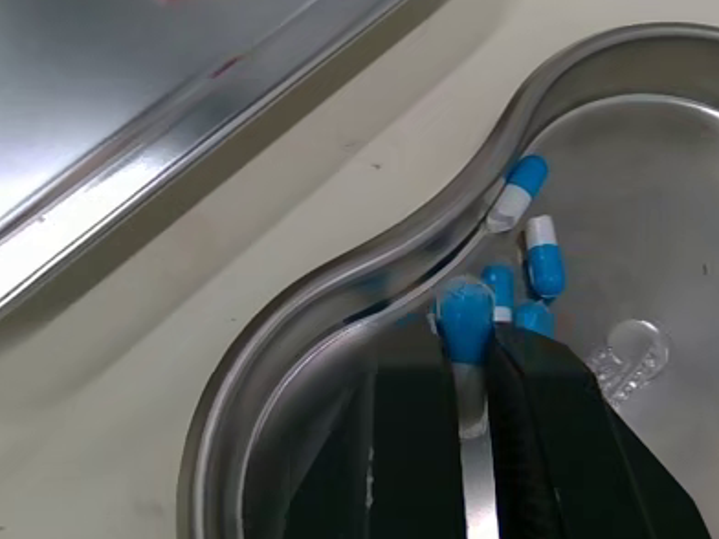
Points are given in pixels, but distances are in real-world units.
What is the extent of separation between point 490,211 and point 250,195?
0.185 feet

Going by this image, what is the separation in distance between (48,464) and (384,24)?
13.3cm

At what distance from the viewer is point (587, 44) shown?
6.36 inches

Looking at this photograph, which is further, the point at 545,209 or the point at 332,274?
the point at 545,209

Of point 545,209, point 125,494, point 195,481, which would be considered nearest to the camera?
point 195,481

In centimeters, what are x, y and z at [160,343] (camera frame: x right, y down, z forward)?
(-4.3, 1.6, 15.9)

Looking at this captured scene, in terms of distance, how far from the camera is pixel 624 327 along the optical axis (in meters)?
0.16

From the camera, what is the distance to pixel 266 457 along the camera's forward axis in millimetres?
143

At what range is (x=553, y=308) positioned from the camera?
0.526ft

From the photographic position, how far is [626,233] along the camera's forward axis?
0.563 ft

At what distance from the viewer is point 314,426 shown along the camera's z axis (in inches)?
5.77

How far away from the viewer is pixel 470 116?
185 mm

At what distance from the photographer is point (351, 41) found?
0.544 ft

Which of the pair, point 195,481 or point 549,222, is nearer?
point 195,481

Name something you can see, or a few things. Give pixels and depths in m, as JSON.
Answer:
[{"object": "blue-white capsule", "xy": [464, 323], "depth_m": 0.100}]

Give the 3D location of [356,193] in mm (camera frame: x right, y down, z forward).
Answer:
(-1, -18, 175)

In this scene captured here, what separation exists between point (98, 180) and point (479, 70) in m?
0.10

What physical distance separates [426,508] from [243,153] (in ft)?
0.42
